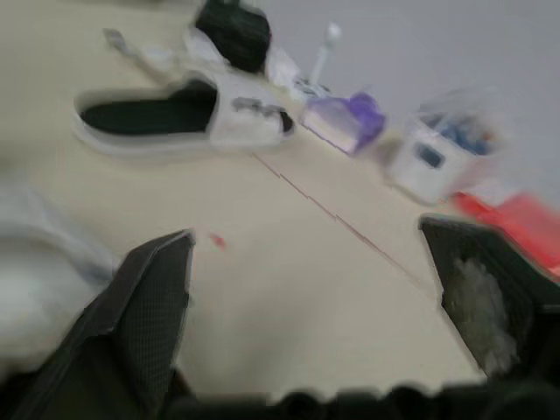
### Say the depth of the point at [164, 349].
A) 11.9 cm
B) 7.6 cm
B

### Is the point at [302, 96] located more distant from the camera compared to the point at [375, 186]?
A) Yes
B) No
A

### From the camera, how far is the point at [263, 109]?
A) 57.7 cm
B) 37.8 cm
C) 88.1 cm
B

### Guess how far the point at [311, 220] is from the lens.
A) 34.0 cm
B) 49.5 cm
A

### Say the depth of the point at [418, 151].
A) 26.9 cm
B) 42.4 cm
B

